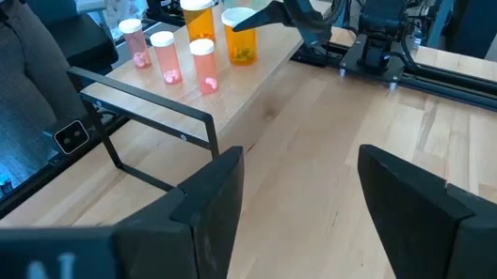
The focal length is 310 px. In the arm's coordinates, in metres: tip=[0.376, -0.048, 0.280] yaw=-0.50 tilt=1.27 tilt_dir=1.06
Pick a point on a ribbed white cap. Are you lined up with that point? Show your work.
Ribbed white cap: at (130, 25)
Where the gripper would land if lowered straight down: below the image
Error right in the image ≈ -0.191 m
Error up in the image ≈ 0.287 m
Image right, in the arm's axes = (cos(yaw), sin(yaw)) = (cos(-0.50), sin(-0.50)) = (0.878, -0.479)
Image up, in the arm's axes = (-sin(yaw), cos(yaw)) = (0.479, 0.878)
Move = error right × image right + error up × image up = -0.191 × (0.878, -0.479) + 0.287 × (0.479, 0.878) = (-0.030, 0.343) m
New position = tip + move = (0.376, -0.048) + (-0.030, 0.343) = (0.346, 0.295) m
Distance to move = √((-0.030)² + 0.343²) = 0.344 m
Lined up (within 0.02 m)? 0.344 ≥ 0.02, so no
